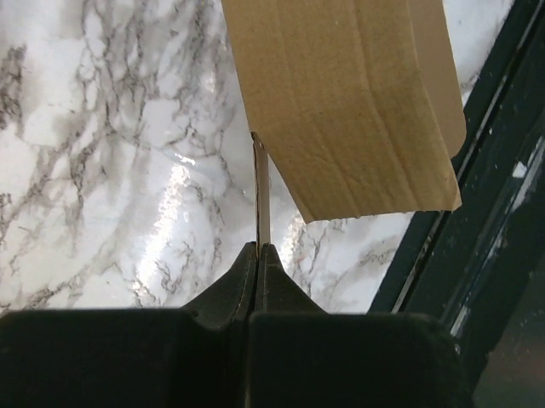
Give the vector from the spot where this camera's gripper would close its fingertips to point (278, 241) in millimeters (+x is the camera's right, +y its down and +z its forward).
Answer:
(9, 14, 172)

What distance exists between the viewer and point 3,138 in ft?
0.896

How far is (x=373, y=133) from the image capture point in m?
0.095

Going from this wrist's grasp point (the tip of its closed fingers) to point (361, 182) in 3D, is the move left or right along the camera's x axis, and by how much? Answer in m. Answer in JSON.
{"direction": "right", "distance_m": 0.034}

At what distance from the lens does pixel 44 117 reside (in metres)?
0.275

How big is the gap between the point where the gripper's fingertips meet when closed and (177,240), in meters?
0.179

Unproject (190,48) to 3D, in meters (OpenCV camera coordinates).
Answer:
(-0.072, -0.137, 0.283)

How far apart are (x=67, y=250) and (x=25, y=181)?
68 mm

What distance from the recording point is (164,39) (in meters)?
0.279

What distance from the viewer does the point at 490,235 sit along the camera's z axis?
0.351m

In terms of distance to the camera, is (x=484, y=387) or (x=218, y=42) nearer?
(x=218, y=42)

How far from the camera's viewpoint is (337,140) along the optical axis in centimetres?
10.1

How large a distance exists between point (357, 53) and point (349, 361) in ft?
0.267

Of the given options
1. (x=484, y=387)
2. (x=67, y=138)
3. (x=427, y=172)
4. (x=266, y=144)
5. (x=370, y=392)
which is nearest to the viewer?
(x=370, y=392)

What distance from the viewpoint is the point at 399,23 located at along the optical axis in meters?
0.082

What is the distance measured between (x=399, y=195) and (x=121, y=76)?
0.872 feet

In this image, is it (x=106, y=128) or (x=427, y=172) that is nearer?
(x=427, y=172)

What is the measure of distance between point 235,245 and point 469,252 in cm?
24.6

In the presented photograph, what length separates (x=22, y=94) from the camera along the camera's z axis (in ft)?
0.887

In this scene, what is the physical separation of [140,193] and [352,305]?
234 millimetres

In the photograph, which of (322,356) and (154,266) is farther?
(154,266)

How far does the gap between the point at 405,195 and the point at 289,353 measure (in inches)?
3.26

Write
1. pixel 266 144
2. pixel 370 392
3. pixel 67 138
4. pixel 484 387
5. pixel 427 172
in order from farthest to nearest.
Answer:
pixel 484 387, pixel 67 138, pixel 266 144, pixel 427 172, pixel 370 392

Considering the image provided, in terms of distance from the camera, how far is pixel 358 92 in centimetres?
9.0

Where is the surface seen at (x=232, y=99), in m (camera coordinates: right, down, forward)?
(-0.037, -0.096, 0.295)

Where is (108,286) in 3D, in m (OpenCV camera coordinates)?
(-0.153, 0.072, 0.304)

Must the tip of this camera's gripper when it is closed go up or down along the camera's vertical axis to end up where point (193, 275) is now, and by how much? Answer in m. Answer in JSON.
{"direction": "down", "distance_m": 0.045}
